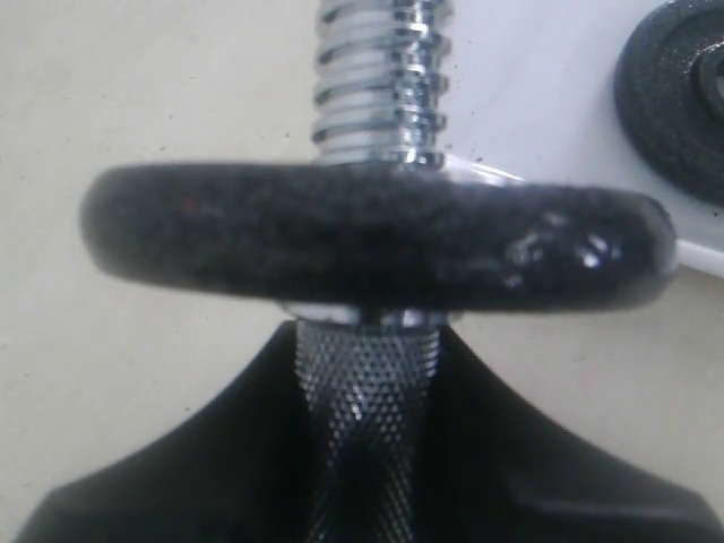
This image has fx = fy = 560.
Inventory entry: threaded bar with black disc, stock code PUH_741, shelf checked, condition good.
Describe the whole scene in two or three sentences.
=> A metal bar with a textured grip and a threaded end runs down the middle of the view, with a thick black disc fitted across it. Dark gripper fingers appear at the bottom edge on either side of the bar. Behind it is a pale beige surface, with a white object and a round black piece at the upper right.
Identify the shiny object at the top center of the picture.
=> It is a silver metal rod with a screw thread.
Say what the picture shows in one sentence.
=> The picture shows a close-up of a metal bar with a black disc on it, held near dark gripper fingers above a pale surface.
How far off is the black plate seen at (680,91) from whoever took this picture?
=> 20.8 centimeters.
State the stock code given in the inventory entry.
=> The stock code is PUH_741.
